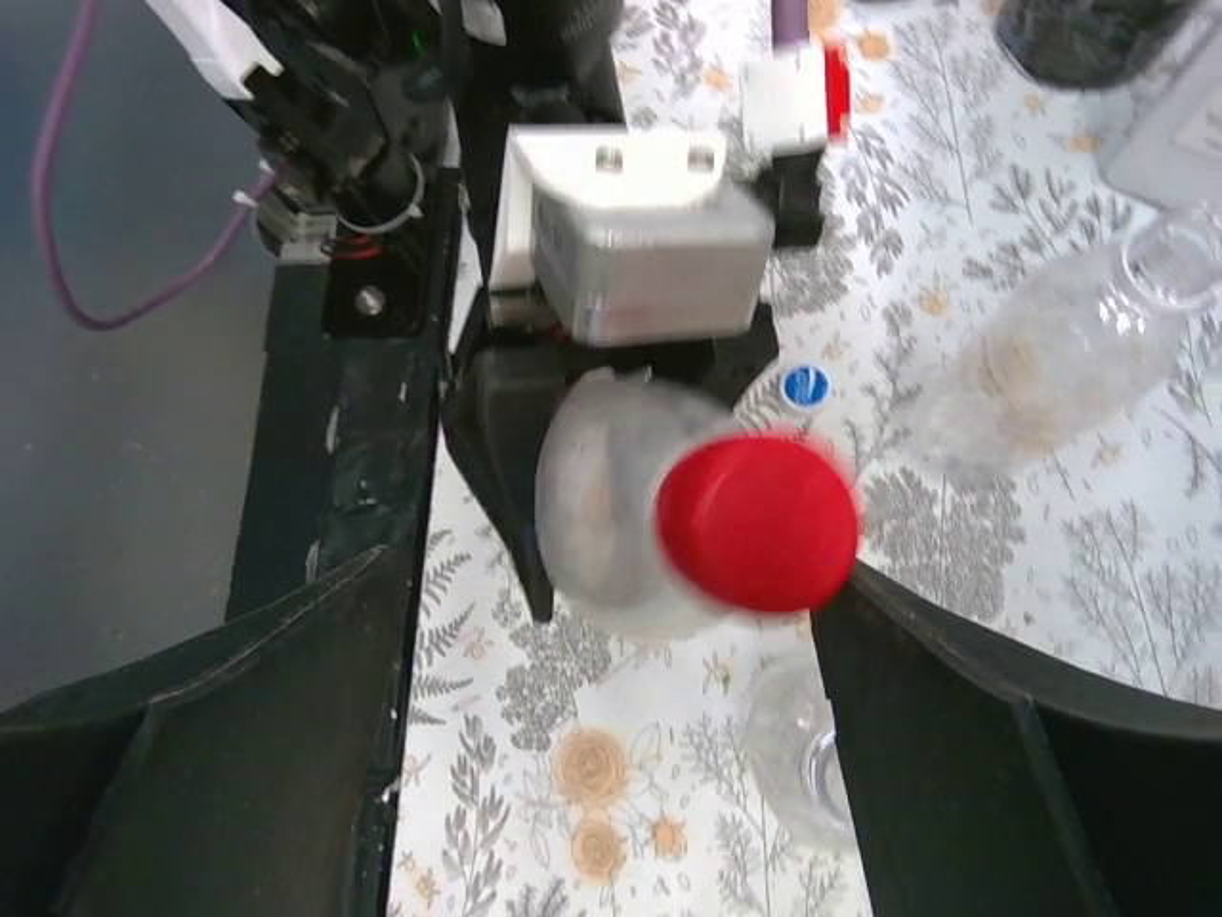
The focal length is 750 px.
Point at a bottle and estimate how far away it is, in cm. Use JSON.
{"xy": [1089, 333], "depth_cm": 25.9}
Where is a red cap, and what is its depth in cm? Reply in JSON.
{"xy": [757, 514], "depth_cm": 11.7}
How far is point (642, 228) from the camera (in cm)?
13.8
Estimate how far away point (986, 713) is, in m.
0.077
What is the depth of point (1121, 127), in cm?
45.7
